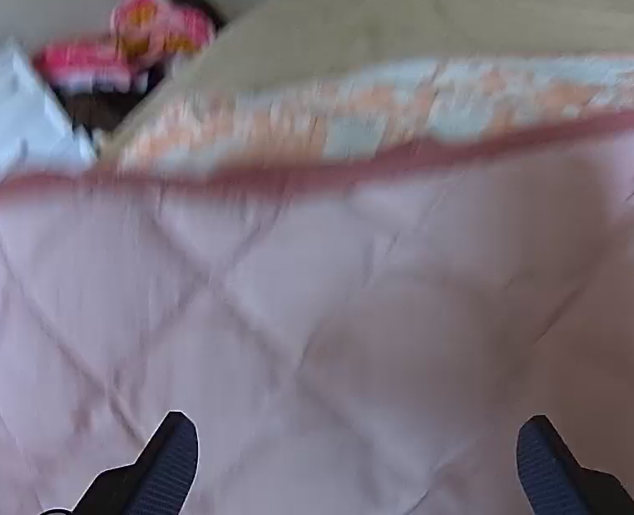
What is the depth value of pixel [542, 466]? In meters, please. approximately 0.091 m
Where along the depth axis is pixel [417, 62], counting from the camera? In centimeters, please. approximately 57.7 cm
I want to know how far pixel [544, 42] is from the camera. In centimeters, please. approximately 55.6 cm
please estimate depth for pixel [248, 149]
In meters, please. approximately 0.616 m
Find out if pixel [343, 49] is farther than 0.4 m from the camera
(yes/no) yes
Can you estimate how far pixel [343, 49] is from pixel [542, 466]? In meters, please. approximately 0.802 m
